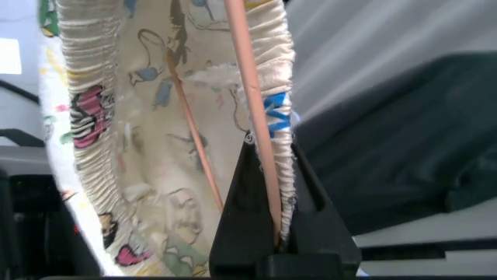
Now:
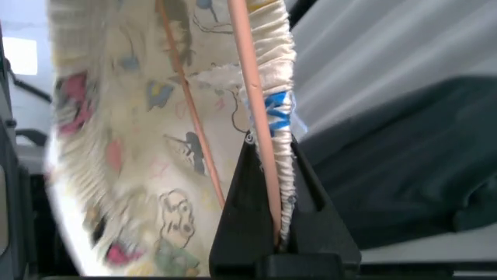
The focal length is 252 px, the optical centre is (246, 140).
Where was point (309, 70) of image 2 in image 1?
[300, 56]
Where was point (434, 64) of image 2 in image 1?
[425, 44]
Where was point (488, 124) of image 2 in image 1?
[479, 102]
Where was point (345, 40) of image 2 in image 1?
[335, 23]
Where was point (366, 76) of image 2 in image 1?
[358, 60]
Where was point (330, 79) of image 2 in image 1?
[321, 64]
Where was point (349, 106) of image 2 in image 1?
[341, 90]
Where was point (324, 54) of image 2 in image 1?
[314, 39]
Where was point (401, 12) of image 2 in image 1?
out of view
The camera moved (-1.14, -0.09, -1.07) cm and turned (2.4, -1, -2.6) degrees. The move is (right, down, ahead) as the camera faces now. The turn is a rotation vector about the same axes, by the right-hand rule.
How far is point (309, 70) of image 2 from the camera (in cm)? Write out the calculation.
Match in image 1: (300, 56)
Lens distortion: small
Corrected for the turn = (300, 56) rotated by (-2.4, 1, 2.6) degrees = (307, 70)
Shift in x = 307 − 309 = -2 px, too small to triangulate
Depth ≈ 147.3 cm
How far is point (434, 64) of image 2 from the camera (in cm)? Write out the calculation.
Match in image 1: (425, 44)
Lens distortion: small
Corrected for the turn = (425, 44) rotated by (-2.4, 1, 2.6) degrees = (433, 63)
Shift in x = 433 − 434 = -1 px, too small to triangulate
Depth ≈ 96.0 cm
